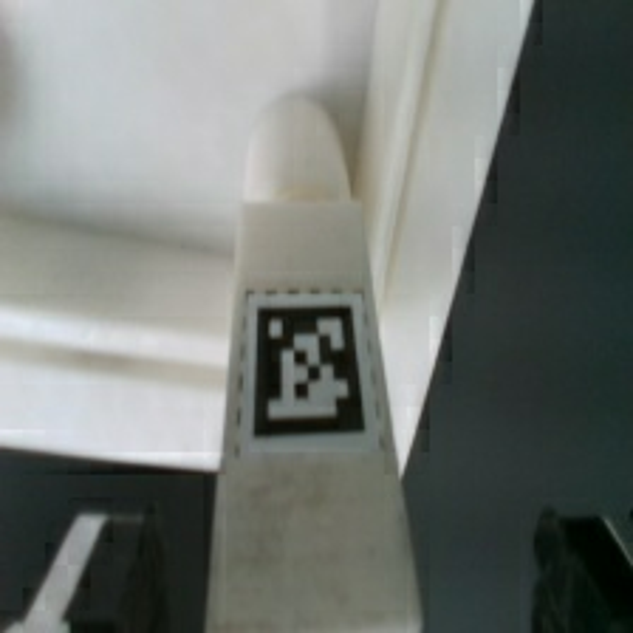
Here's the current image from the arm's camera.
### Which is nearest the camera out of the surface at [493, 399] and the surface at [512, 563]?
Looking at the surface at [493, 399] and the surface at [512, 563], what sits nearer the lens is the surface at [493, 399].

### I need to know which of the surface at [329, 176] and the surface at [617, 69] is farther from the camera.
Given the surface at [329, 176] and the surface at [617, 69], the farther one from the lens is the surface at [617, 69].

### What's the camera depth reading for the surface at [233, 357] in millimetres?
In this image, the depth of the surface at [233, 357] is roughly 89 mm.

### What's the range from the camera to the surface at [577, 216] in millimetres?
The surface at [577, 216] is at a depth of 167 mm.

### how far between the surface at [493, 399] and the surface at [577, 216]
(in millimetres)
The segment joining the surface at [493, 399] and the surface at [577, 216] has a length of 55 mm.

